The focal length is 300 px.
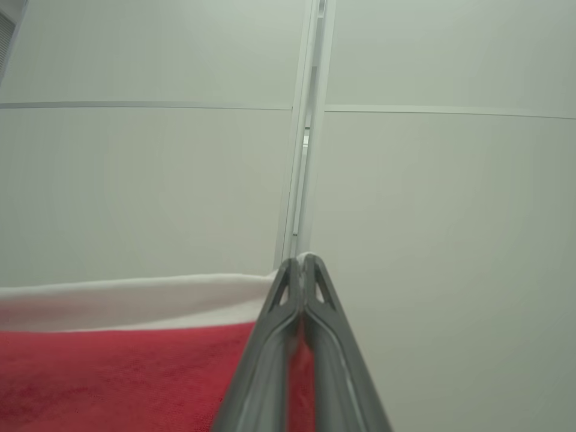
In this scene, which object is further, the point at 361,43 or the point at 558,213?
the point at 361,43

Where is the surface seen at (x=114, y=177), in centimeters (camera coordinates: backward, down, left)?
(-75.4, -9.3, 43.1)

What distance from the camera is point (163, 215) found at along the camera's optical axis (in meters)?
0.711

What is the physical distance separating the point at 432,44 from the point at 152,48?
711 millimetres

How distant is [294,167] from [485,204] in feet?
1.370

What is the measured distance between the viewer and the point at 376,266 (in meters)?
0.625

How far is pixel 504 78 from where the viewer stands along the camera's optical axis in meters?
0.655

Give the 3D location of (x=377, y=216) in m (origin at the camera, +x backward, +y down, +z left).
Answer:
(-0.646, 0.002, -0.197)

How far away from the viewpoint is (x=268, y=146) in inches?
28.03

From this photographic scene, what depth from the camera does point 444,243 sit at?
0.607 m

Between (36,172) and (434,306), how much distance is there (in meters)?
1.026

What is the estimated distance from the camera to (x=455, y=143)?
64.7 centimetres

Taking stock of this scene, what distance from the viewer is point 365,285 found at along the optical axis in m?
0.621

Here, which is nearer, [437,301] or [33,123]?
[437,301]

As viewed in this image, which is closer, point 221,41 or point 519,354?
point 519,354

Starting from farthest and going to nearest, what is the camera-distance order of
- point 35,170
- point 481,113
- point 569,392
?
point 35,170, point 481,113, point 569,392

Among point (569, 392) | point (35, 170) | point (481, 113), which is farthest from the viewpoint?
point (35, 170)

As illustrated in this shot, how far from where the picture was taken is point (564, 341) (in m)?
0.515

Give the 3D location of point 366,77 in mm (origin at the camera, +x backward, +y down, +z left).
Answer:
(-717, -328, -187)

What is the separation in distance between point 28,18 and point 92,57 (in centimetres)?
29.3

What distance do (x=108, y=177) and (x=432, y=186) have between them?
0.772m

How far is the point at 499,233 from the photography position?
1.925ft

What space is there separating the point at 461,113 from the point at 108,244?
869mm
